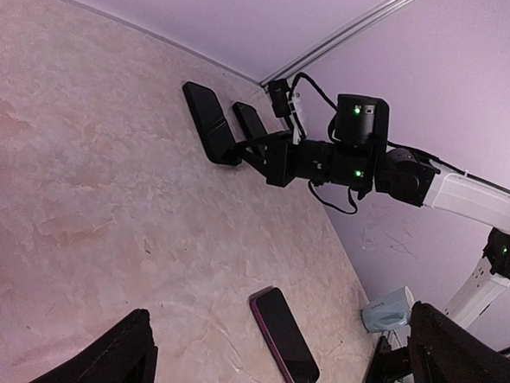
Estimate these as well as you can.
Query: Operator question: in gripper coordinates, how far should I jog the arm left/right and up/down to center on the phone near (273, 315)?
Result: Left by 5 mm, then down by 229 mm.
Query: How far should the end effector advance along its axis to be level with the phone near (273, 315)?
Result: Approximately 183 mm.
